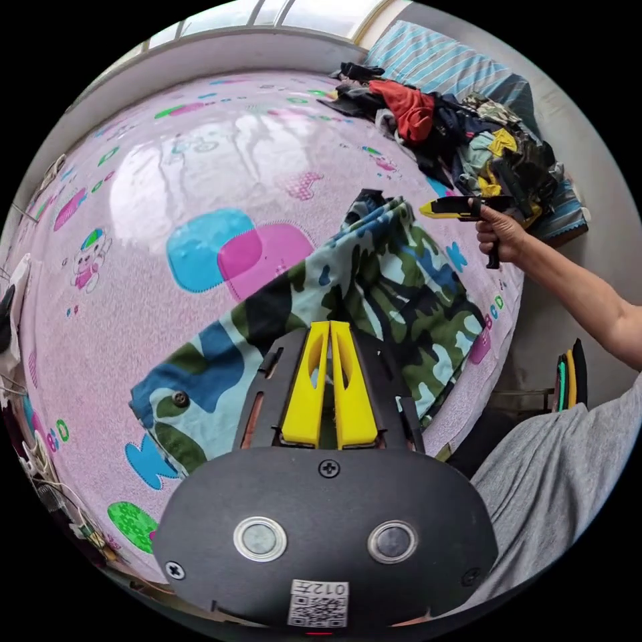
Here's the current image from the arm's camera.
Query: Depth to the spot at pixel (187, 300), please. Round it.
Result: about 0.22 metres
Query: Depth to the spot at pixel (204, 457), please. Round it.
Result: about 0.15 metres
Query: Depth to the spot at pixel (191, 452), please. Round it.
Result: about 0.14 metres
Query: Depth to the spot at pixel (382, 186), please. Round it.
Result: about 0.38 metres
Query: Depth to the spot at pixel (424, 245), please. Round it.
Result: about 0.33 metres
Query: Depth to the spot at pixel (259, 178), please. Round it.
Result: about 0.29 metres
